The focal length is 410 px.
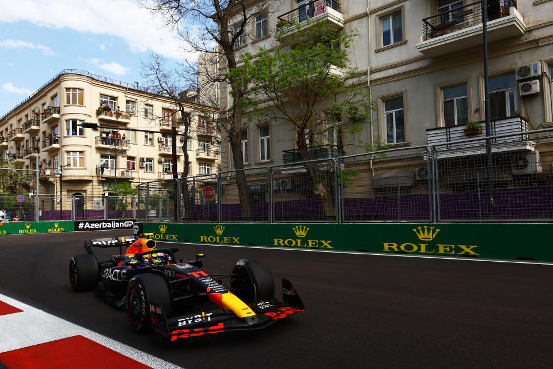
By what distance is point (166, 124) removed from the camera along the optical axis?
2087 inches

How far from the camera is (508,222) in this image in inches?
332

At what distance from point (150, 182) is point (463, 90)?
1364cm

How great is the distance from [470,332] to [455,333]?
0.49 feet

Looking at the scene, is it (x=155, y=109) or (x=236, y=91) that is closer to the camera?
(x=236, y=91)

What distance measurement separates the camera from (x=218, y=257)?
403 inches

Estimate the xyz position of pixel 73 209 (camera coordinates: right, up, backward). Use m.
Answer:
(-13.34, -1.65, -27.20)

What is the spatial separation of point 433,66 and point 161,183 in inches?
496

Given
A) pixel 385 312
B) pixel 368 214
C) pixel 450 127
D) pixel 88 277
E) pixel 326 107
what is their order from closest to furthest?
1. pixel 385 312
2. pixel 88 277
3. pixel 368 214
4. pixel 450 127
5. pixel 326 107

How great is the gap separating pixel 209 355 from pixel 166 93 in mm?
26849

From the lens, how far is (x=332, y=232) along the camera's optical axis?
11.0 metres

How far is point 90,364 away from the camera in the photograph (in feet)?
10.8

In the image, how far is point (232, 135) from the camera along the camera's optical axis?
19.8m

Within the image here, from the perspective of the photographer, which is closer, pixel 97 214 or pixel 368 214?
pixel 368 214

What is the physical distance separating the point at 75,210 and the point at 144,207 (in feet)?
40.7

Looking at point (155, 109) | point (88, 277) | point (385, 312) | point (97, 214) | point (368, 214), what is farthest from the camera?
point (155, 109)

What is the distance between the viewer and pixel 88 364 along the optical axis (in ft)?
10.8

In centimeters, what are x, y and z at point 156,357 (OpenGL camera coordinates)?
(-98, -143, -341)

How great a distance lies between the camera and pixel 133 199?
2856cm

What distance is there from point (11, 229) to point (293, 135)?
57.9 feet

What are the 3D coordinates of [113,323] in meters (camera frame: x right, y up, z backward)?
(-1.77, -1.50, -4.48)

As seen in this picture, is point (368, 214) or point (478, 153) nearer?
point (478, 153)

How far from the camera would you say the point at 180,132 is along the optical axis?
54250 millimetres
